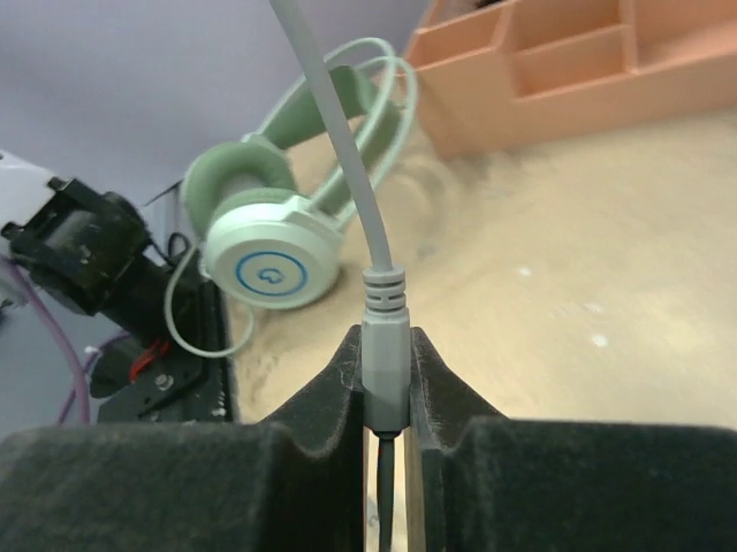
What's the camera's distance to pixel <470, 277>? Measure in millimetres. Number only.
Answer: 341
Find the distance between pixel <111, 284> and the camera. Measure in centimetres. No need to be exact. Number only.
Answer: 41
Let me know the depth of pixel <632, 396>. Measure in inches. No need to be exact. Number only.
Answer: 9
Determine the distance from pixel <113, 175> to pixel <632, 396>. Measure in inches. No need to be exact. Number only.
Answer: 26
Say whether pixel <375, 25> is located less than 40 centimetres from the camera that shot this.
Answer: No.
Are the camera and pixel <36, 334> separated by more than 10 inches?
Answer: Yes.
